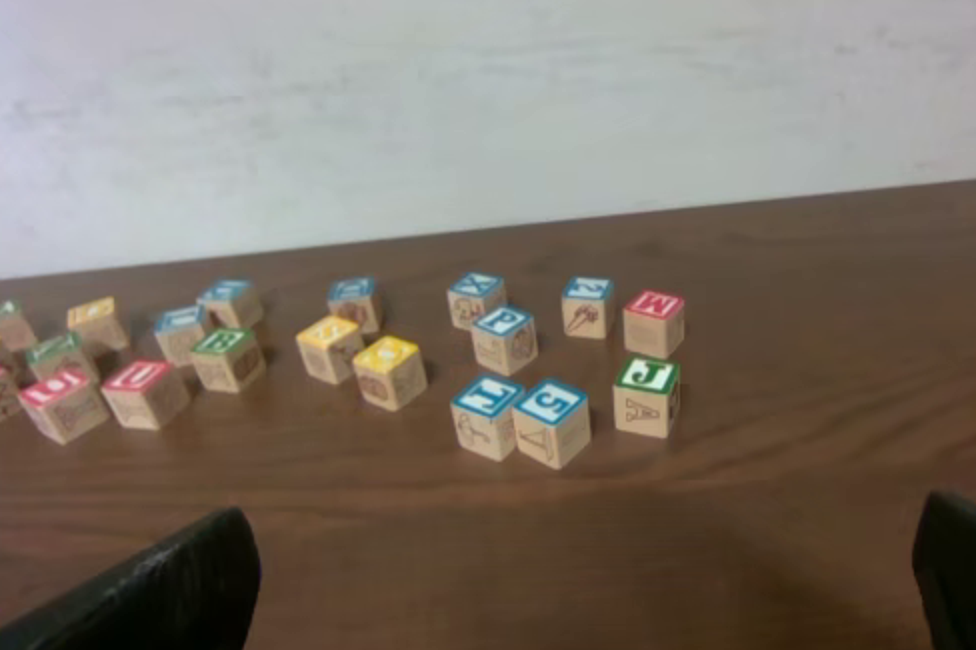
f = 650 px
Which side of the frame, right or left, holds the red-lettered wooden cube at pixel (145,391)?
a) left
b) right
a)
If the yellow-topped cube at pixel (389,369) is tapped gently on its right side as the camera sees it, so it shifts a bit, are the red-lettered wooden cube at pixel (145,391) and the yellow-topped cube at pixel (389,369) closer together or further apart afterwards?
a) further apart
b) closer together
b)
Counting items across the picture from one side, which side, right or left, should you count from for the yellow-topped cube at pixel (389,369) to be counted after the green block at pixel (651,377)?
a) right
b) left
a)
